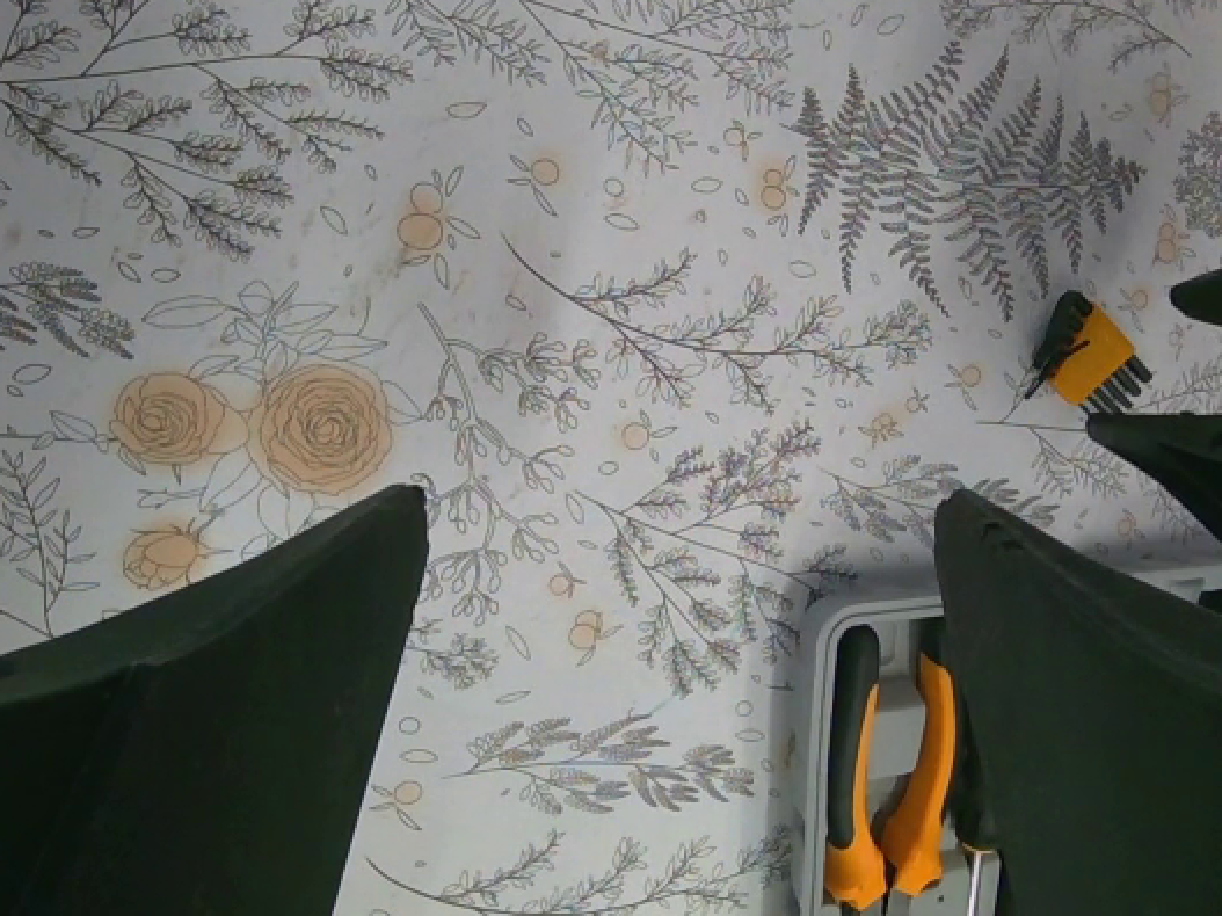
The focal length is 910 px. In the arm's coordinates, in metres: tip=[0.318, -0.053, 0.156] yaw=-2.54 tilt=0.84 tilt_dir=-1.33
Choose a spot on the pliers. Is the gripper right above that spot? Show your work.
Pliers: pixel (866, 870)
Spot straight below the gripper: (513, 403)
Offset right in the image ~ 0.117 m
Offset up in the image ~ -0.172 m
Image right, in the arm's axes = (cos(yaw), sin(yaw)) = (cos(-2.54), sin(-2.54)) = (-0.824, -0.566)
Image up, in the arm's axes = (-sin(yaw), cos(yaw)) = (0.566, -0.824)
Move = offset right * image right + offset up * image up = 0.117 * (-0.824, -0.566) + (-0.172) * (0.566, -0.824) = (-0.194, 0.076) m
Target = tip + move = (0.318, -0.053) + (-0.194, 0.076) = (0.124, 0.023) m
Length of the move = sqrt((-0.194)**2 + 0.076**2) = 0.208 m
Lined up (within 0.02 m)? 0.208 >= 0.02, so no
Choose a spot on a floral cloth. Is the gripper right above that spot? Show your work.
Floral cloth: pixel (629, 186)
Spot straight below the gripper: (513, 403)
Offset right in the image ~ 0.038 m
Offset up in the image ~ 0.069 m
Image right, in the arm's axes = (cos(yaw), sin(yaw)) = (cos(-2.54), sin(-2.54)) = (-0.824, -0.566)
Image up, in the arm's axes = (-sin(yaw), cos(yaw)) = (0.566, -0.824)
Move = offset right * image right + offset up * image up = 0.038 * (-0.824, -0.566) + 0.069 * (0.566, -0.824) = (0.008, -0.078) m
Target = tip + move = (0.318, -0.053) + (0.008, -0.078) = (0.326, -0.131) m
Length of the move = sqrt(0.008**2 + (-0.078)**2) = 0.078 m
Lined up (within 0.02 m)? 0.078 >= 0.02, so no
